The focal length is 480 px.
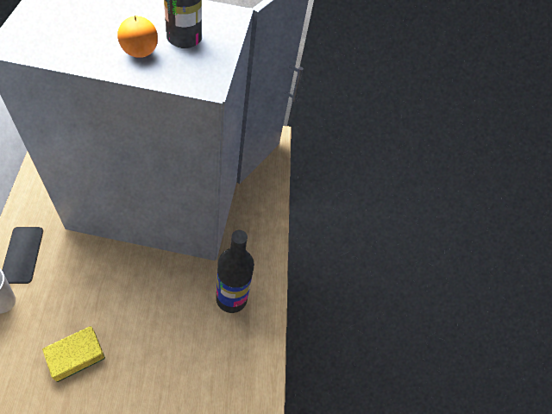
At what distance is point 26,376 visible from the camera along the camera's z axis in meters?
0.990

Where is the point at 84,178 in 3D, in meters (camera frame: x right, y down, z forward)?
(-0.399, -0.059, 0.979)

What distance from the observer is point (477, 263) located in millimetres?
2195

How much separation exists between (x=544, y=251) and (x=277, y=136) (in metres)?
1.579

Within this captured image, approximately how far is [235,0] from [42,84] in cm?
70.9

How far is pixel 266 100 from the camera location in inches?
45.18

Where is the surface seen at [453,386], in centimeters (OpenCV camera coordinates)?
(67.7, 68.9, 187.8)

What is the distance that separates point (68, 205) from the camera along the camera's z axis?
1084mm

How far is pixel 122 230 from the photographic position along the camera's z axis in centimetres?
114.3

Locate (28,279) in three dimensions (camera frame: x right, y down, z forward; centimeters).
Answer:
(-58.4, 17.0, 109.7)

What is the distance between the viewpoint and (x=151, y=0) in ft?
2.815

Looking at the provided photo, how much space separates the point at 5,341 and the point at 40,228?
28.2cm

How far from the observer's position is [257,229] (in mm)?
1259

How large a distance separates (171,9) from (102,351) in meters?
0.715

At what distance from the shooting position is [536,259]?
7.377ft

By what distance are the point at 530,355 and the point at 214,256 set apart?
1502mm

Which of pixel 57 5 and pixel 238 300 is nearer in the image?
pixel 57 5

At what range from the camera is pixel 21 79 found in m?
0.763

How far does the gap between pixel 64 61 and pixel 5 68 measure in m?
0.097
